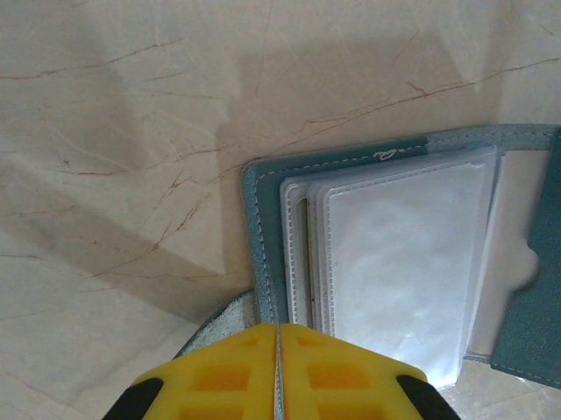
1. the depth at the surface at (193, 265) (cm)? Digits only.
10.0
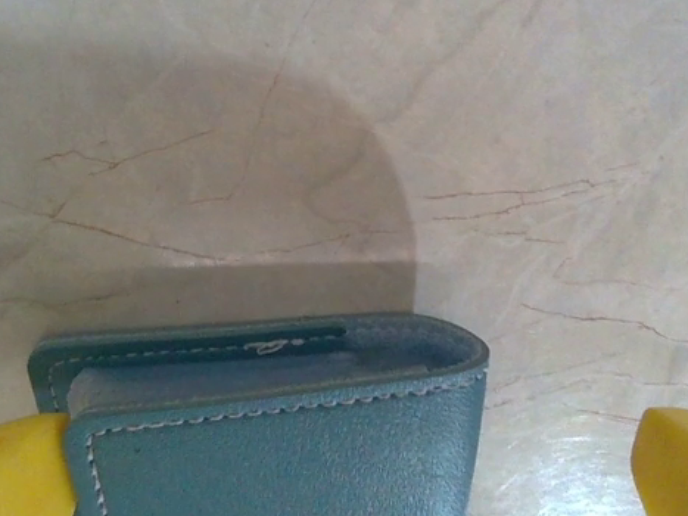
2. the depth at the surface at (105, 375) (cm)? Digits only.
10.0
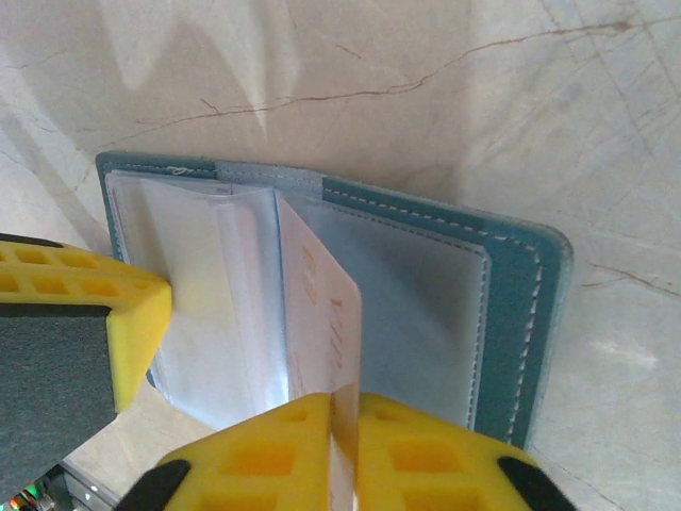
3. the depth at the surface at (483, 465) (cm)? Digits only.
6.0
